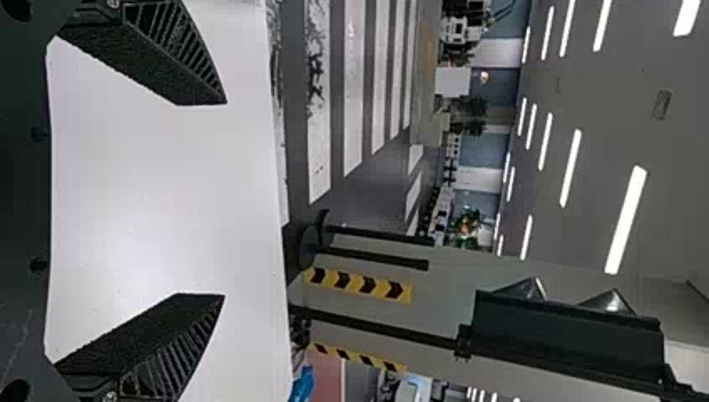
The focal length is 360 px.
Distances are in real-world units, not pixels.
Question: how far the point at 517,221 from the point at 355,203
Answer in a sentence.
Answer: The point at 517,221 and the point at 355,203 sit about 7.39m from each other.

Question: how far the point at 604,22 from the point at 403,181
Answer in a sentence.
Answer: The point at 604,22 and the point at 403,181 sit about 3.70m from each other.

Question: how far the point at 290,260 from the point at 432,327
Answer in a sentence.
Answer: The point at 290,260 and the point at 432,327 sit about 1.07m from each other.

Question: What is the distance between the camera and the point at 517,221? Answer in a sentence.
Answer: The point at 517,221 has a depth from the camera of 9.71m.

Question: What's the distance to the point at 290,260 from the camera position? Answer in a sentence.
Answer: Measured from the camera, the point at 290,260 is 2.46m away.

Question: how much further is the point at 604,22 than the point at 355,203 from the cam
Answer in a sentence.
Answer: From the camera, the point at 604,22 is more distant than the point at 355,203 by 1.26m.

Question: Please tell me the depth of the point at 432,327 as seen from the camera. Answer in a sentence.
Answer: Measured from the camera, the point at 432,327 is 2.46m away.

